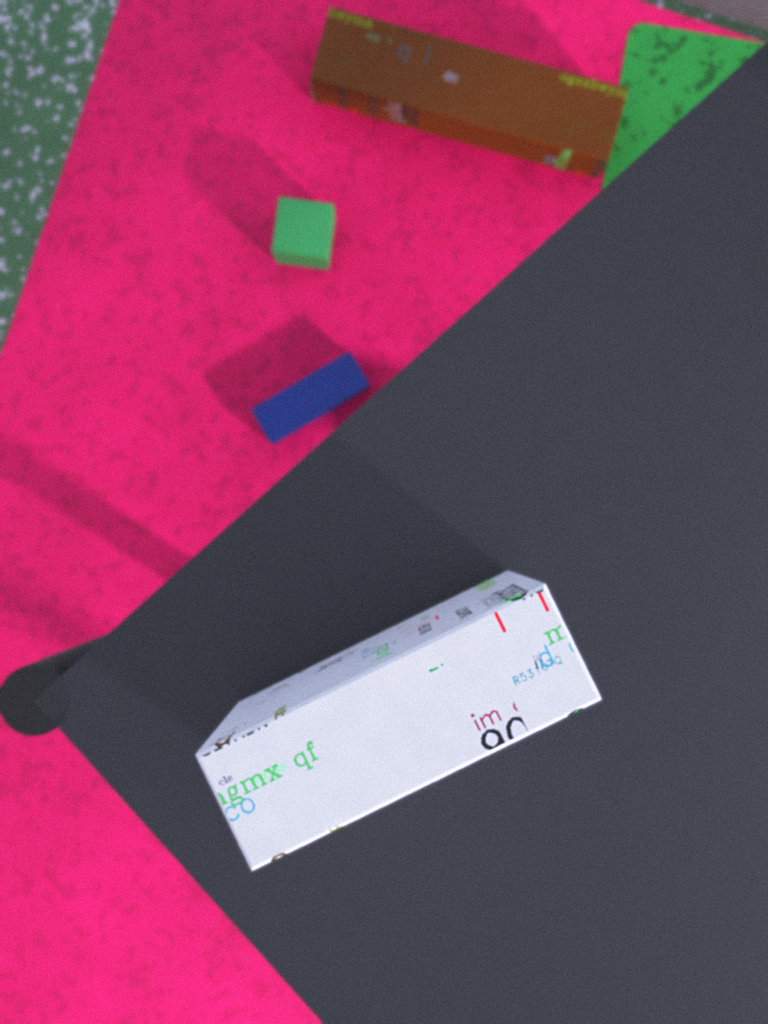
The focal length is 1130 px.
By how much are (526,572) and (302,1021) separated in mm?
514

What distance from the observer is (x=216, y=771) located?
241 millimetres

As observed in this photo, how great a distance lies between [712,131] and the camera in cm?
31.7

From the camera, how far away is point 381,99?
68.8 centimetres

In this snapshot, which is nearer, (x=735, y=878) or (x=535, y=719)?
(x=535, y=719)

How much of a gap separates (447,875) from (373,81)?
1.705ft

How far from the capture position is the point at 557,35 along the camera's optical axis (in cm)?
72.6

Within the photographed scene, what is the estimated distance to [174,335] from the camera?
0.723 meters

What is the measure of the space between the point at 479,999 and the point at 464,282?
49.8cm

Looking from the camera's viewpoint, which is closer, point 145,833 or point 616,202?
point 616,202

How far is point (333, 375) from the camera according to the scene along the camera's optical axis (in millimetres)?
703

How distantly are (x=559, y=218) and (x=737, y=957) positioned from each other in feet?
1.691

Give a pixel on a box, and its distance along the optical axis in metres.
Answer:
(466,93), 0.686 metres

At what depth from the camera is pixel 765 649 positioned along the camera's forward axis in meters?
0.315

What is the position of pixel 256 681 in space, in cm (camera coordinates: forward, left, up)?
(31.5, 3.6, -4.7)

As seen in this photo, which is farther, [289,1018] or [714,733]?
[289,1018]

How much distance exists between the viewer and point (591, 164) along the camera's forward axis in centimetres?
70.0

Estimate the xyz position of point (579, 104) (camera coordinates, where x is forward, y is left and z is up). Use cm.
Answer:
(68.6, -11.9, 24.7)
